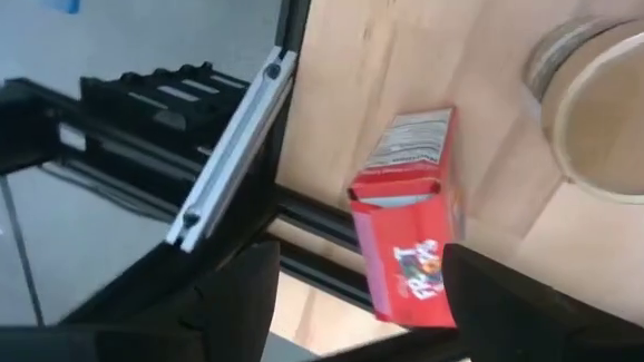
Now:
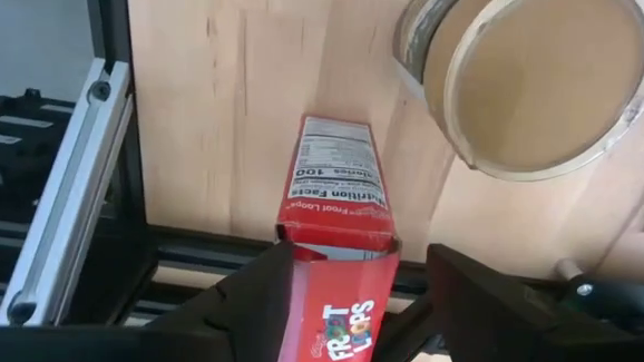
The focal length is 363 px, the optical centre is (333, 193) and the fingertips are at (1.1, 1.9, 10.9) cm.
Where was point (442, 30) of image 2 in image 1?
[568, 63]
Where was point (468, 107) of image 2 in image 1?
[576, 129]
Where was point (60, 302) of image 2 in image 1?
[212, 223]
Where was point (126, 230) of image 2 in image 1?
[259, 185]
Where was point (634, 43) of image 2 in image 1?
out of view
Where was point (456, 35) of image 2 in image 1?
[579, 68]
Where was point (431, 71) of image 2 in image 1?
[550, 96]
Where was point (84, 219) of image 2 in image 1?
[240, 167]
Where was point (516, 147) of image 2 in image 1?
[613, 168]
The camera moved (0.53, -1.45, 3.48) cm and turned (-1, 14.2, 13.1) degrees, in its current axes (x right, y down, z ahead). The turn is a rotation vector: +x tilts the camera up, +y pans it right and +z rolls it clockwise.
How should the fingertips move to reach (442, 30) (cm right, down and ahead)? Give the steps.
Match in image 1: (568, 63)
Lens distortion: small, but the parallax is too slight for a reliable depth
Depth ≈ 9.9 cm
Right of the camera = (x − centre x) × depth ÷ focal length = (442 − 333) × 9.9 ÷ 363 = 3.0 cm
Down from the camera = (y − centre y) × depth ÷ focal length = (30 − 193) × 9.9 ÷ 363 = -4.4 cm
From the fingertips = (right, down, depth) − fingertips = (3.0, -4.4, 9.9) − (1.1, 1.9, 10.9) = (1.9, -6.3, -1.0) cm
Is that point where the fingertips would close? no
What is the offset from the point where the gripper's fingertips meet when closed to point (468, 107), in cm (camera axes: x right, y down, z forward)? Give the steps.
Match in image 1: (576, 129)
Lens distortion: small, but the parallax is too slight for a reliable depth
Depth ≈ 9.6 cm
Right of the camera = (x − centre x) × depth ÷ focal length = (468 − 333) × 9.6 ÷ 363 = 3.6 cm
Down from the camera = (y − centre y) × depth ÷ focal length = (107 − 193) × 9.6 ÷ 363 = -2.3 cm
From the fingertips = (right, down, depth) − fingertips = (3.6, -2.3, 9.6) − (1.1, 1.9, 10.9) = (2.5, -4.2, -1.3) cm
Is that point where the fingertips would close? no
